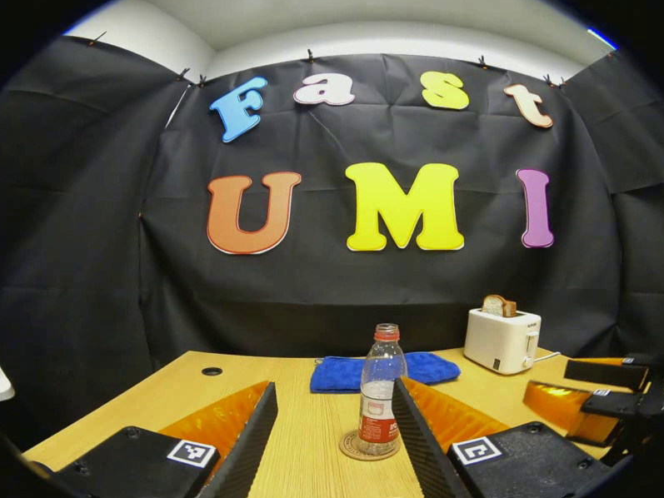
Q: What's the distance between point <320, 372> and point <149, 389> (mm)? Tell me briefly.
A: ~374 mm
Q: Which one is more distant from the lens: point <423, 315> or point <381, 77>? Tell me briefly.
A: Point <381, 77> is deeper.
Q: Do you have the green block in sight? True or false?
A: False
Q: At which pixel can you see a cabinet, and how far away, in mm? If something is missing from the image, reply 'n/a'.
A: n/a
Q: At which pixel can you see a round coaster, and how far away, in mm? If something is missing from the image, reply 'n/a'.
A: <352, 452>, 246 mm
